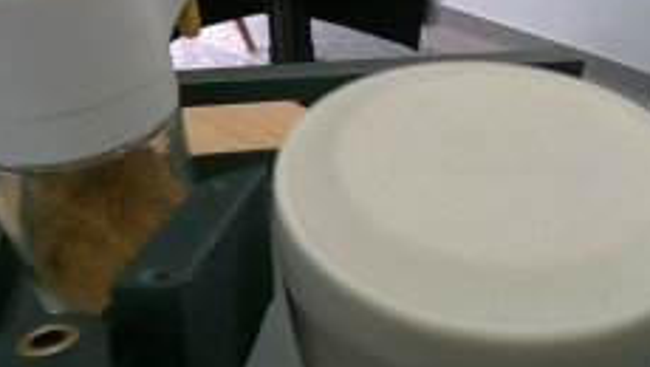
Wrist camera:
the jar lid near [498, 210] z-depth: 6.9 cm.
distance the jar lid near [498, 210] to the spot at [233, 7]: 137.2 cm.
farther object (the spot at [233, 7] | the spot at [317, 86]): The spot at [233, 7].
the spot at [600, 125] range from camera: 7.9 cm.
est. distance the spot at [317, 86] to the spot at [648, 32]: 181.4 cm.
measured distance the spot at [600, 125] to the spot at [122, 190]: 12.2 cm.
the spot at [648, 32] z distance from camera: 173.9 cm.
estimated depth of the spot at [162, 182]: 17.1 cm.
